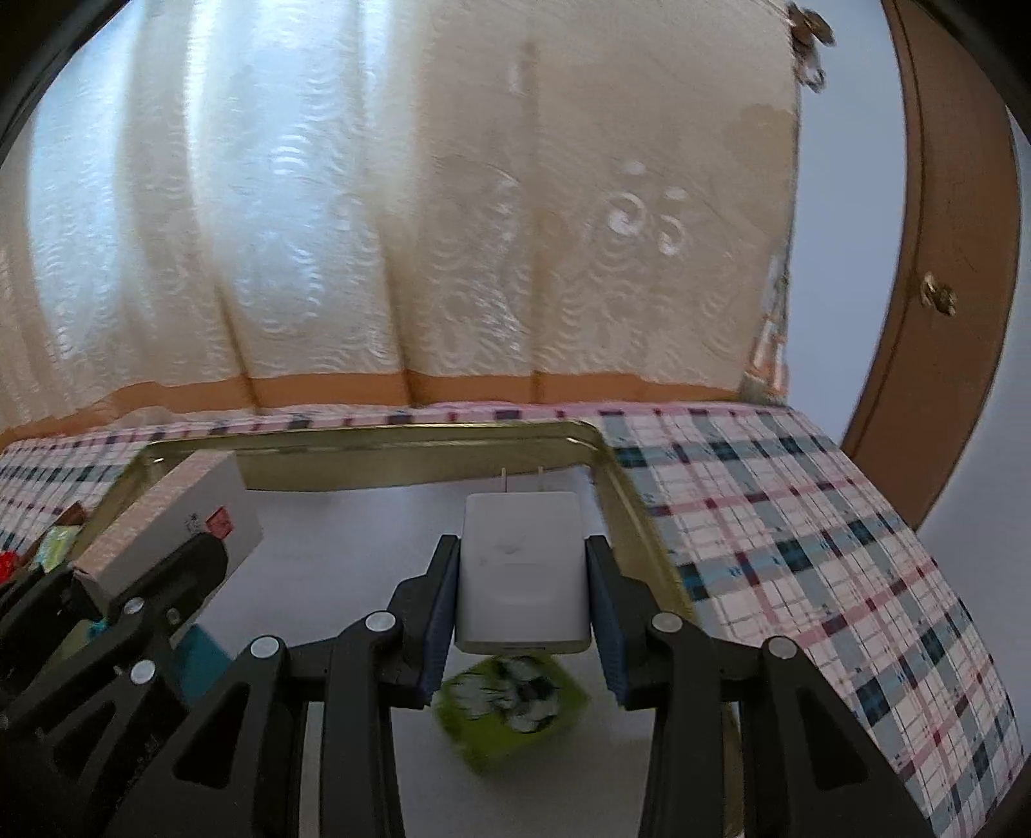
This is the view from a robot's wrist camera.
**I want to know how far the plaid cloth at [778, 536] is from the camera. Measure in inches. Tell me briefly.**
The depth of the plaid cloth at [778, 536] is 8.2in.

